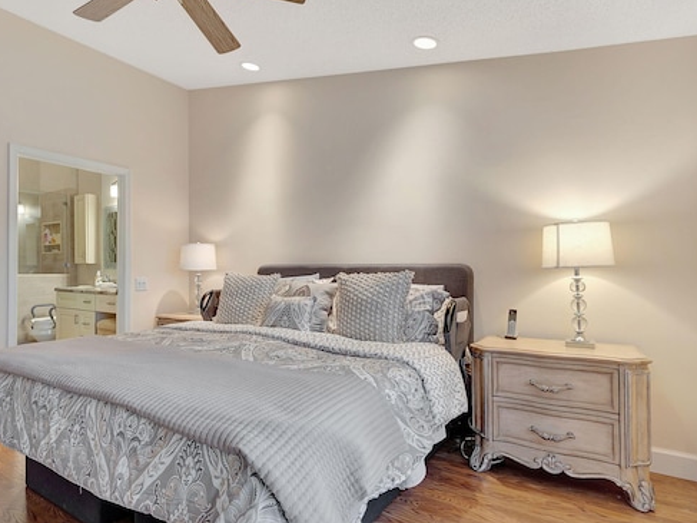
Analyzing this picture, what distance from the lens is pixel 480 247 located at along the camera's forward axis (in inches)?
132

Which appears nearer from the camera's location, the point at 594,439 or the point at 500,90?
the point at 594,439

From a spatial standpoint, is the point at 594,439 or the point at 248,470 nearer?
the point at 248,470

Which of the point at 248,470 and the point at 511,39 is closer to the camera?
the point at 248,470

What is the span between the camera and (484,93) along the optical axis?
3.37 m

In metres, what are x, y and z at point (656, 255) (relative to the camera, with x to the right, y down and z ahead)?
(1.82, -0.03, 2.92)

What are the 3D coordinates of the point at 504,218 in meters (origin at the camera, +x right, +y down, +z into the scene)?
(1.05, -0.29, 3.28)

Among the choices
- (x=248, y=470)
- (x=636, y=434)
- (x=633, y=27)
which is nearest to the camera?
(x=248, y=470)

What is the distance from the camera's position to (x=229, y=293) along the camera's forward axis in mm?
3372

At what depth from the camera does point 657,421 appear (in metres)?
2.92

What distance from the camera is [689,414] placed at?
2.84m

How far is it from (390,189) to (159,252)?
2216 mm

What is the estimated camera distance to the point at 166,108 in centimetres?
436

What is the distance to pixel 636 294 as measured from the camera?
2958 mm

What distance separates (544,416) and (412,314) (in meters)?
0.88

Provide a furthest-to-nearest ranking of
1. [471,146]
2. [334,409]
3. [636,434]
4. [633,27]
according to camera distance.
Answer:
[471,146] > [633,27] > [636,434] > [334,409]

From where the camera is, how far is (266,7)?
113 inches

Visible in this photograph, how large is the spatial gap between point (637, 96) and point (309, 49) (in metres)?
2.13

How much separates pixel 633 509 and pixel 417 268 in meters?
1.80

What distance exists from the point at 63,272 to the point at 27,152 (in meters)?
3.17

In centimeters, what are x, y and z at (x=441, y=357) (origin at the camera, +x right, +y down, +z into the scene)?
(50, 52, 259)

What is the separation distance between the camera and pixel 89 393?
1723mm

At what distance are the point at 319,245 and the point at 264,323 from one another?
3.26 ft
